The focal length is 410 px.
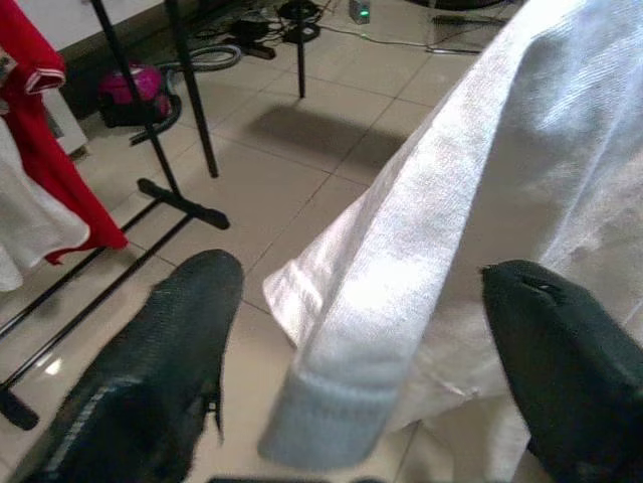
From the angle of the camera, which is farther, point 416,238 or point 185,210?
point 185,210

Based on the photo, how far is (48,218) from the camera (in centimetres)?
84.6

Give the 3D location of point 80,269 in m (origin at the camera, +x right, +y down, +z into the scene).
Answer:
(-0.649, 0.065, 1.091)

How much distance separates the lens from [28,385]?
91.7cm

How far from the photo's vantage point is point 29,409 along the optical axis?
0.87 m

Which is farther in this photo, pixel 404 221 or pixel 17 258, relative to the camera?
pixel 17 258

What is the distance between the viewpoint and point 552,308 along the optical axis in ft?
0.24

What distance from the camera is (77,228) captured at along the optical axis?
896mm

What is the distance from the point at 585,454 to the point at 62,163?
98.1 centimetres

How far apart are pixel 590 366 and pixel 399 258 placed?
57 mm

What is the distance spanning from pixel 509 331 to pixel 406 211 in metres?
0.04

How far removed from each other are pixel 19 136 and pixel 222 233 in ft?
1.69

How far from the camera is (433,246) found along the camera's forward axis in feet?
0.37

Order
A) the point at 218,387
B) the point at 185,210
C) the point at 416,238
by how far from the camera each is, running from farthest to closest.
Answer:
the point at 185,210
the point at 416,238
the point at 218,387

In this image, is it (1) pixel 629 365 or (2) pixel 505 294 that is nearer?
(1) pixel 629 365

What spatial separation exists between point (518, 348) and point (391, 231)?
4.6 centimetres

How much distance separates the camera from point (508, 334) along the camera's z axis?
88 mm

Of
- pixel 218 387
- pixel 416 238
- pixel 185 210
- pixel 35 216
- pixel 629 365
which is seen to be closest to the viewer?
pixel 629 365

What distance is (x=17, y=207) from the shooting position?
80.4cm

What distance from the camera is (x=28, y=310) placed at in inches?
39.85

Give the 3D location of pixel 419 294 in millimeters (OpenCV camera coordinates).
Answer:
(27, 14, 115)

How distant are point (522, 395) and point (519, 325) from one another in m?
0.01

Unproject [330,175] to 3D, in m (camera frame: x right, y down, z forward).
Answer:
(0.020, -0.215, 1.277)
